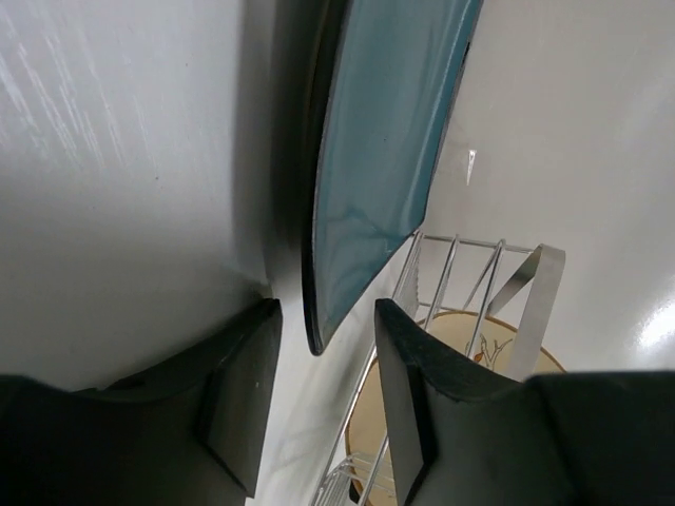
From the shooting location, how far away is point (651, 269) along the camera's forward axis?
43.5 cm

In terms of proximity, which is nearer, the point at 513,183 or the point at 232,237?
the point at 232,237

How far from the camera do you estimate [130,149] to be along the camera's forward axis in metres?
0.071

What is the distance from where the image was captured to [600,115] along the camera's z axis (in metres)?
0.360

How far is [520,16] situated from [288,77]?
1.037ft

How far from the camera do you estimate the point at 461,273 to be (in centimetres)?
55.6

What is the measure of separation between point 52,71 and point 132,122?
0.049 feet

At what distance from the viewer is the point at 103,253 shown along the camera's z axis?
73 millimetres

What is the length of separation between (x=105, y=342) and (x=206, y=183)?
3.9cm

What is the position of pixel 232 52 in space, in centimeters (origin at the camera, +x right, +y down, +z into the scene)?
(-2.3, -4.4, 8.7)

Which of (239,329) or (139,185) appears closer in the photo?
(139,185)

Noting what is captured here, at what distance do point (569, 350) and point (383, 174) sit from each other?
0.516 meters

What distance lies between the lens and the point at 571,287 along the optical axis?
496 millimetres

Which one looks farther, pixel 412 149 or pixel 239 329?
pixel 412 149

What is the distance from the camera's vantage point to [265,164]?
11.6cm

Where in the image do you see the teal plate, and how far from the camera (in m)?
[380, 137], 0.162 m

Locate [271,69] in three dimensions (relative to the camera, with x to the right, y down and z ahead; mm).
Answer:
(-17, -48, 103)

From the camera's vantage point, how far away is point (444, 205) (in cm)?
49.4
